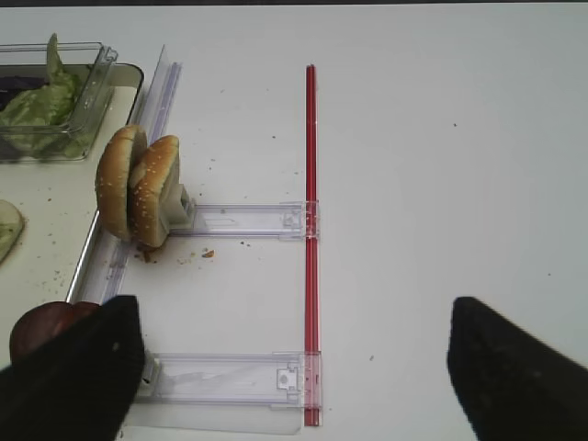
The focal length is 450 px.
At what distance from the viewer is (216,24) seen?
602mm

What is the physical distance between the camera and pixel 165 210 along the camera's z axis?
1.210 feet

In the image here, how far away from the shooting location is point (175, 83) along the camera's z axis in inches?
20.85

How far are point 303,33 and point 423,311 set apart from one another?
397 mm

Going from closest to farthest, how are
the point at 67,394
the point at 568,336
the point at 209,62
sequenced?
the point at 67,394
the point at 568,336
the point at 209,62

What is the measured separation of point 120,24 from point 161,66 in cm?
11.8

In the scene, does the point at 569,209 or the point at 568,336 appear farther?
the point at 569,209

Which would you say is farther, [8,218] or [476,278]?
[8,218]

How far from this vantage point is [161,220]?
363mm

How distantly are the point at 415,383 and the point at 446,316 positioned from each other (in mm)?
59

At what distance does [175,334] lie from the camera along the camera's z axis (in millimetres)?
346

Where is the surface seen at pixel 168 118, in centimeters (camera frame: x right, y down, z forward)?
(-14.1, -9.7, 49.4)

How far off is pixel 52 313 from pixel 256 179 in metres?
0.214

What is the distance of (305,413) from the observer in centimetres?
31.1

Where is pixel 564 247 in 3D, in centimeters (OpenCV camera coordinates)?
(23.0, 3.5, 38.9)

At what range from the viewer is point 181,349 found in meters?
0.339

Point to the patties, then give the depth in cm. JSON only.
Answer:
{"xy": [42, 327], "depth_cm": 27.8}

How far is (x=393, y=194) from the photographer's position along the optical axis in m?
0.426
